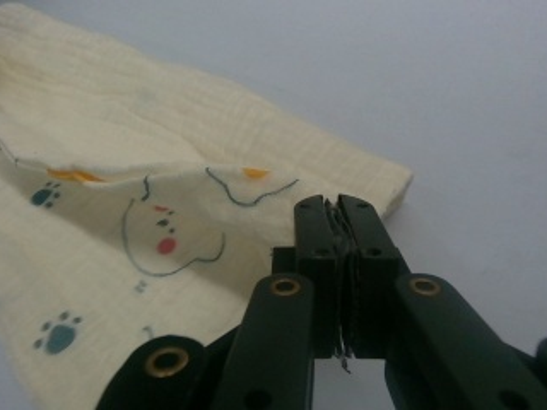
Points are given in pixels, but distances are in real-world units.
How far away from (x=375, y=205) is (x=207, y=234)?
0.07 m

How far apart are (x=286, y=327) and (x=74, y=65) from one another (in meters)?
0.23

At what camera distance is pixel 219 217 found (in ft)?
0.47

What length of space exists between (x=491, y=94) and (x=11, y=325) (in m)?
0.25

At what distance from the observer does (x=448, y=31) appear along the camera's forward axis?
0.24m

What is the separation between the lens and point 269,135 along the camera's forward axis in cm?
17.3

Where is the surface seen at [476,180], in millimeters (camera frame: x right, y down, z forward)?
(97, -12, 172)

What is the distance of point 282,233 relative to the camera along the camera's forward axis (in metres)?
0.13

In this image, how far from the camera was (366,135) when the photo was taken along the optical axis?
0.19 metres

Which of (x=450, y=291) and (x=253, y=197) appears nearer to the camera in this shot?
(x=450, y=291)

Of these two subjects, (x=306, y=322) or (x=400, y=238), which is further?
(x=400, y=238)

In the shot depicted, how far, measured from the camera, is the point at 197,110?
192 millimetres

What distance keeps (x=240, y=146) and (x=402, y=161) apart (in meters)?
0.08

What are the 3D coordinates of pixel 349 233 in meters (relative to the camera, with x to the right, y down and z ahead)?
(0.019, 0.007, 0.090)

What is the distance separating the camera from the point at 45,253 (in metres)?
0.17

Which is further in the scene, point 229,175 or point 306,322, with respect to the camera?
point 229,175

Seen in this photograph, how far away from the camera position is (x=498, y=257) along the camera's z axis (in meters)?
0.15

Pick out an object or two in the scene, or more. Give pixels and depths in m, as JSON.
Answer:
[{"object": "cloth", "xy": [110, 128], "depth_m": 0.201}]
